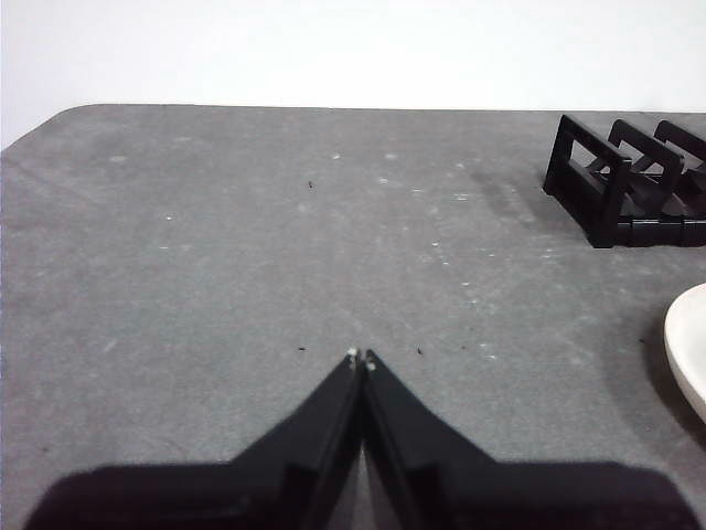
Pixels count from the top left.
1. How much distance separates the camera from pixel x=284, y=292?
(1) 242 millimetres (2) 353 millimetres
2
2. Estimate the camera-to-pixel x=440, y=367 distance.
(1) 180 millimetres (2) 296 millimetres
2
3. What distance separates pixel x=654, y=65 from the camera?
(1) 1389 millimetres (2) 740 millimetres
2
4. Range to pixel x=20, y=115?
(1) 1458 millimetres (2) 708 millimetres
2
